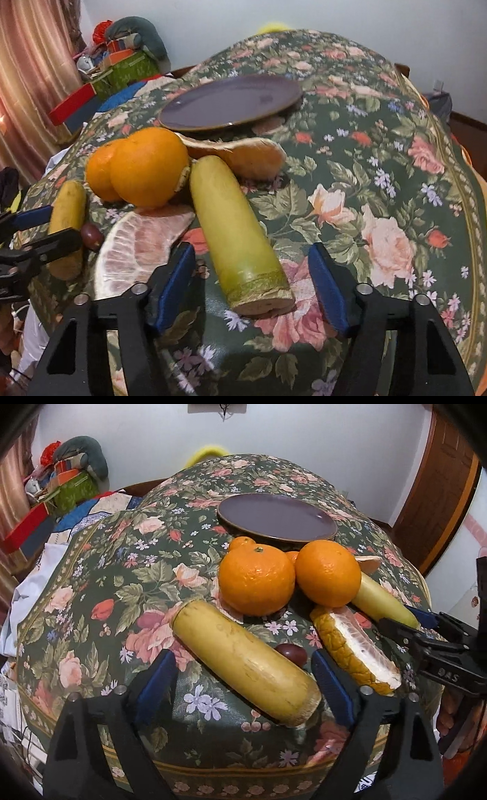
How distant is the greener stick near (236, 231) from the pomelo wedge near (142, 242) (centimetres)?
6.7

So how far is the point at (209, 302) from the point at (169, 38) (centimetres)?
181.9

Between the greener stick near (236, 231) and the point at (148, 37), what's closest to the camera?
greener stick near (236, 231)

